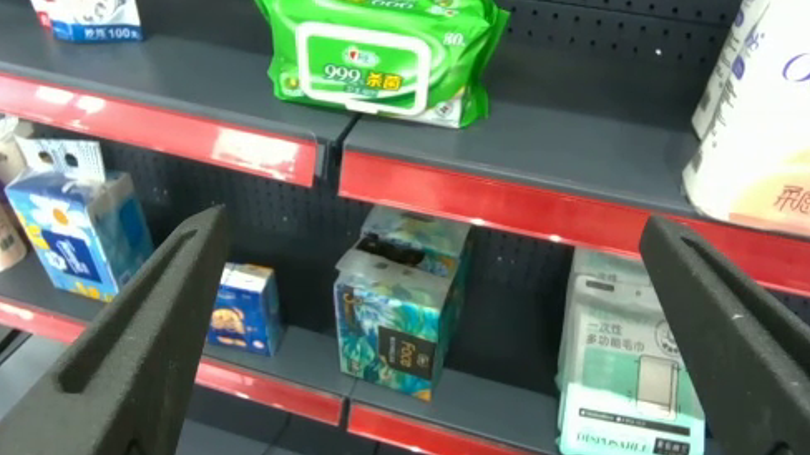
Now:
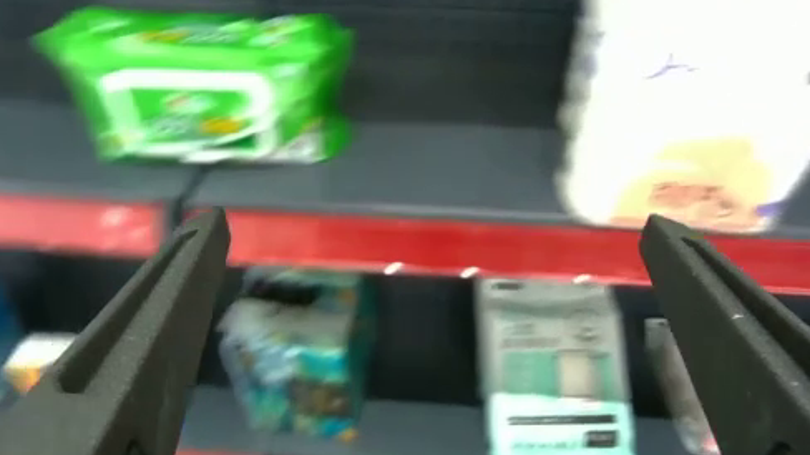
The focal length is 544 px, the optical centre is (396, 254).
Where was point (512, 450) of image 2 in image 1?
[579, 440]
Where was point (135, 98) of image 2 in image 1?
[318, 47]
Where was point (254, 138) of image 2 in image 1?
[410, 96]
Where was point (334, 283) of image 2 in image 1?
[441, 250]
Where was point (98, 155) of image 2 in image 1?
[276, 92]
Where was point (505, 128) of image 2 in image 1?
[635, 124]
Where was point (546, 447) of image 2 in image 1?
[615, 444]
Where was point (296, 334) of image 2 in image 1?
[398, 288]
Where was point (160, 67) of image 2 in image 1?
[345, 21]
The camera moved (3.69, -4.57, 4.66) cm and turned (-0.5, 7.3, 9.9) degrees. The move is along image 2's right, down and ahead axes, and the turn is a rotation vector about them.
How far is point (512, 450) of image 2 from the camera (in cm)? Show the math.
In image 1: (579, 440)
Lens distortion: small
Without the rotation = (579, 440) rotated by (0.5, -7.3, -9.9) degrees = (532, 401)
Parallax in y = 401 - 450 = -49 px
Pixels from centre = 401 - 254 = 147 px
Depth = (focal length * move down - pixels from centre * move ahead) / parallax = (544 * (-4.57) - 147 * 4.66) / (-49) = (-2486.08 - 685.02) / (-49) = -3171.1 / (-49) = 64.7 cm
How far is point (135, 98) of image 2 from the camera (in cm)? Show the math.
In image 1: (318, 47)
Lens distortion: small
Without the rotation = (318, 47) rotated by (0.5, -7.3, -9.9) degrees = (209, 58)
Parallax in x = 209 - 135 = 74 px
Pixels from centre = 209 - 396 = -187 px
Depth = (focal length * move right - pixels from centre * move ahead) / parallax = (544 * 3.69 - (-187) * 4.66) / 74 = (2007.36 - (-871.42)) / 74 = 2878.78 / 74 = 38.9 cm
